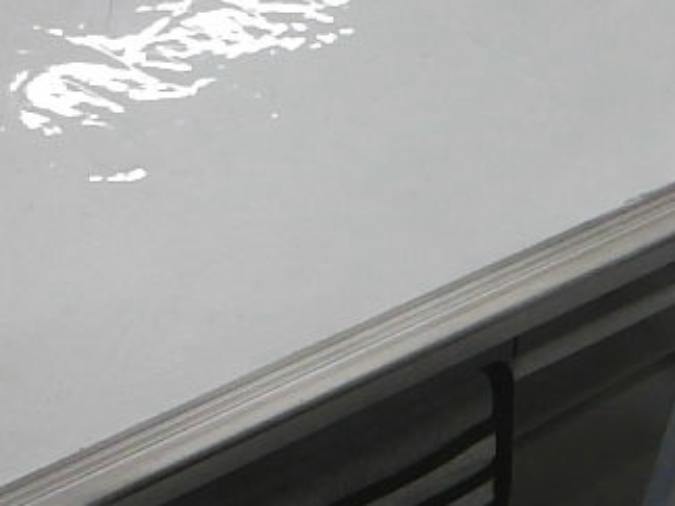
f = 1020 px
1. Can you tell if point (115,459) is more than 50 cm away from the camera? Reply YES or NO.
NO
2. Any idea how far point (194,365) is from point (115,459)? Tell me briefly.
Around 3.9 cm, point to point.
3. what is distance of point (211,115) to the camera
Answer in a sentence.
That's 32.1 cm.
